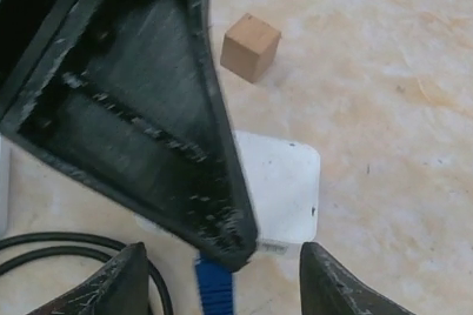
Let me know the depth of the small wood block at (251, 45). -> 34.5 cm, roughly.
Hey, how wide's the small wood block at (251, 45)? -> About 3.8 cm, judging by the image.
